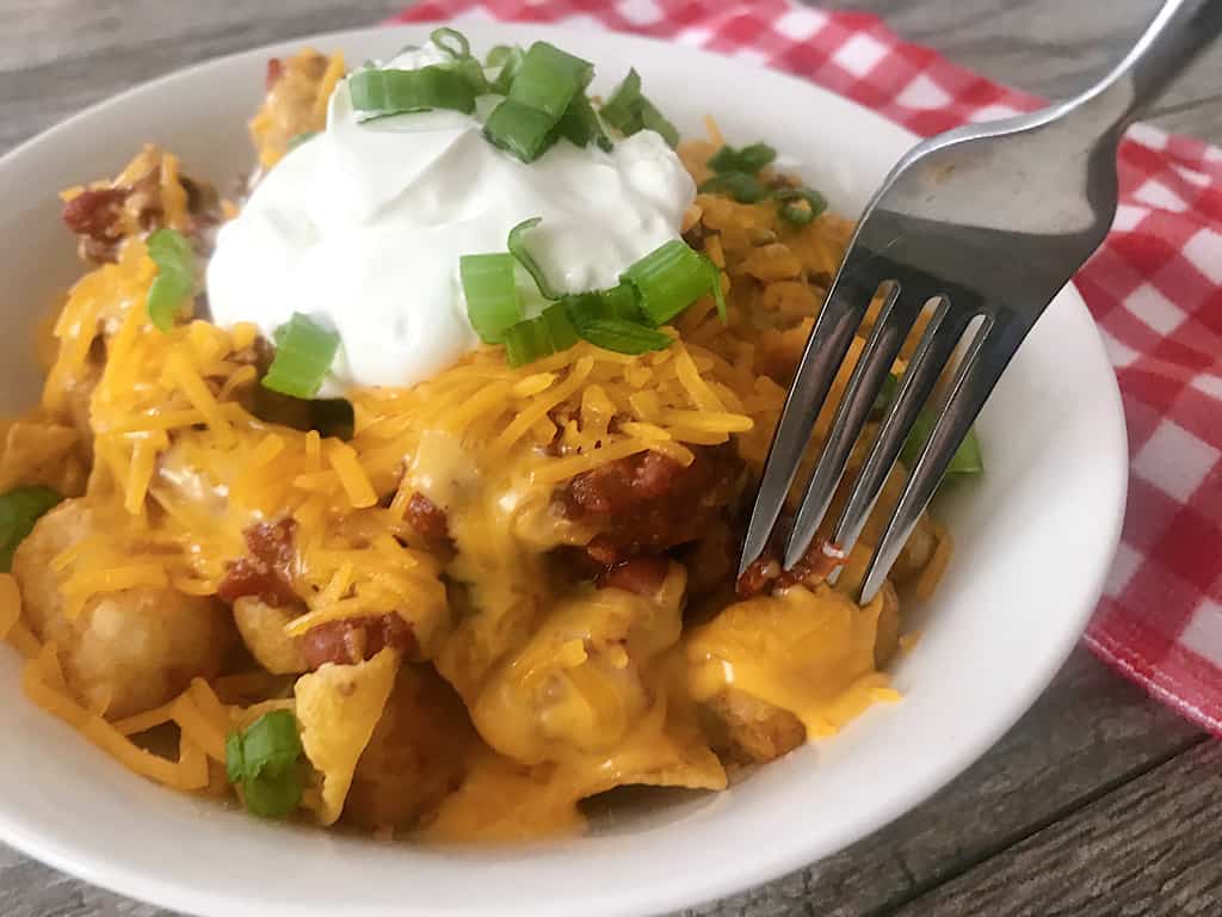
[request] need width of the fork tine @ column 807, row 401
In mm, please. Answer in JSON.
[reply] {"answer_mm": 4}
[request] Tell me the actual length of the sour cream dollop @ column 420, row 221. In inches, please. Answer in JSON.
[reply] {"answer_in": 3}
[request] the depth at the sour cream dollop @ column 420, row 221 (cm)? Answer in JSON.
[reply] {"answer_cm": 26}
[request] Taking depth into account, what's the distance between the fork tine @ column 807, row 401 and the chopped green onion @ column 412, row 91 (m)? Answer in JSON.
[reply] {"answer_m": 0.07}
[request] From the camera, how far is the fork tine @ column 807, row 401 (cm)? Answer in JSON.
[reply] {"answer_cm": 25}
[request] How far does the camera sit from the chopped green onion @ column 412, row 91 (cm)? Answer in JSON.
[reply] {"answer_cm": 26}
